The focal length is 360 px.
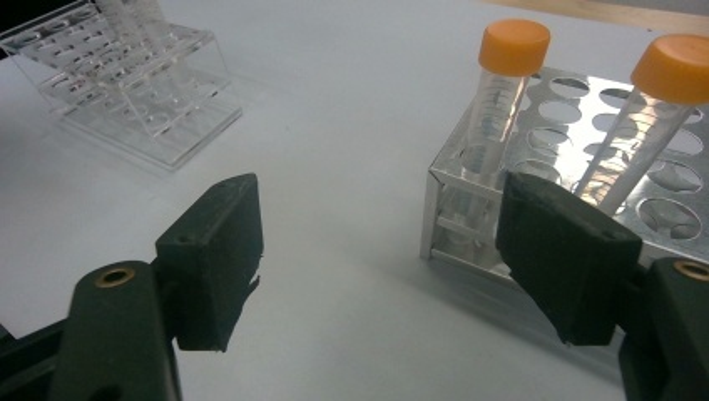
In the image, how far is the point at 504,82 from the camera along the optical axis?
123 millimetres

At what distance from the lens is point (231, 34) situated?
1.357ft

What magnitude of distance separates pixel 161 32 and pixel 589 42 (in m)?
0.378

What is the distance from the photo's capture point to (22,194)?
0.272m

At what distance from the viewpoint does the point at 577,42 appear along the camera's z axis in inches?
13.71

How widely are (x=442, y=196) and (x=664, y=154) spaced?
93 millimetres

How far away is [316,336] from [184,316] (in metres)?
0.126

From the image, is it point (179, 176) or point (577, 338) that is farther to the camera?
point (179, 176)

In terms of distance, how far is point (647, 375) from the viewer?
62mm

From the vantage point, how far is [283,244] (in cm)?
22.5

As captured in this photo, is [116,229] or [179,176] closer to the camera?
[116,229]

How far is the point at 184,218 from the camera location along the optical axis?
0.077 metres

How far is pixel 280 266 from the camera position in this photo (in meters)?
0.216

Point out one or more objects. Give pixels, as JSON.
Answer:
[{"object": "metal rack", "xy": [587, 159]}]

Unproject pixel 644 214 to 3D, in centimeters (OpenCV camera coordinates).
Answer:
(10.6, 0.5, 13.2)

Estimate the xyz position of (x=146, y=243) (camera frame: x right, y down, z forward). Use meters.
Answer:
(-0.135, 0.028, 0.234)

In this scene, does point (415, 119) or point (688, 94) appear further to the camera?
point (415, 119)

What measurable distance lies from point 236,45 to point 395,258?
0.310 metres
